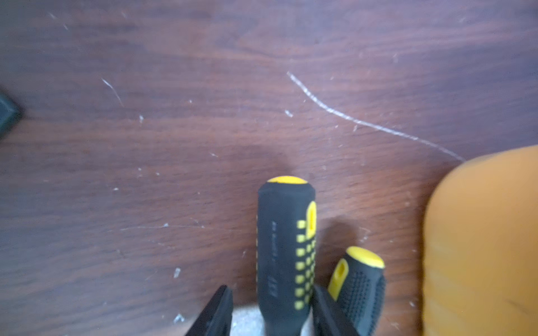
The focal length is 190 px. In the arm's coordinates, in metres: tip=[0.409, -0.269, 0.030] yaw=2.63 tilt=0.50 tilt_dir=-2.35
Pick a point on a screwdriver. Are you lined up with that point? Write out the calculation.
Screwdriver: at (285, 247)
Spot straight below the gripper: (270, 288)
Gap right in the image ≈ 0.004 m
Gap up in the image ≈ 0.024 m
Image right, in the arm's axes = (cos(yaw), sin(yaw)) = (cos(2.63), sin(2.63)) = (-0.872, 0.490)
Image up, in the arm's axes = (-sin(yaw), cos(yaw)) = (-0.490, -0.872)
Move = gap right × image right + gap up × image up = 0.004 × (-0.872, 0.490) + 0.024 × (-0.490, -0.872) = (-0.015, -0.019) m
Target = tip + move = (0.409, -0.269) + (-0.015, -0.019) = (0.394, -0.288) m
Distance to move = √((-0.015)² + (-0.019)²) = 0.024 m
Lined up (within 0.02 m)? 0.024 ≥ 0.02, so no
